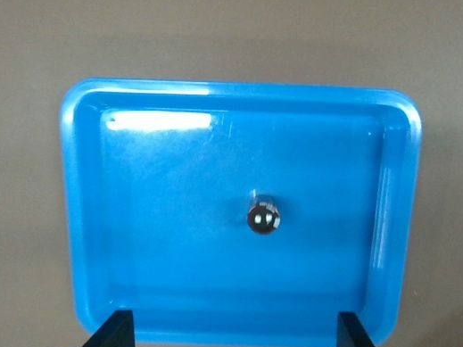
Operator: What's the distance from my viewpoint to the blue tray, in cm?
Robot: 34.9cm
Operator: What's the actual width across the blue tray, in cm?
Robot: 33.3cm
